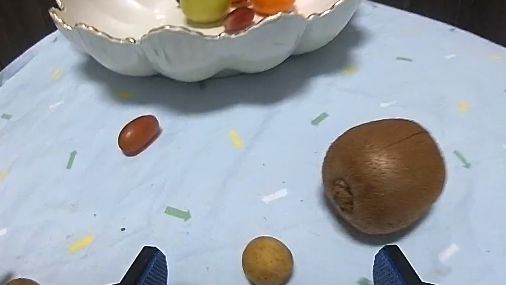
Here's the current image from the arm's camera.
Query: If you measured both the small round fruit seen at (265, 256) and the kiwi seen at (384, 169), which would turn out narrower?
Result: The small round fruit
Query: If a person carried the small round fruit seen at (265, 256) to the bowl seen at (121, 14), would they be moving it farther from the camera or closer to the camera?
Result: Farther
Query: Horizontal direction for moving the kiwi to the small round fruit seen at (265, 256)? (left/right)
Result: Left
Query: Going from the bowl seen at (121, 14) to the kiwi seen at (384, 169), what are the camera-frame left/right, up/down and forward/back distances? In centimetres, please. Roughly is fine.
Result: Right: 20 cm, down: 15 cm, back: 17 cm
Query: The small round fruit seen at (265, 256) is the goal: which vertical direction on screen gets the bowl seen at (121, 14) there?
Result: Down
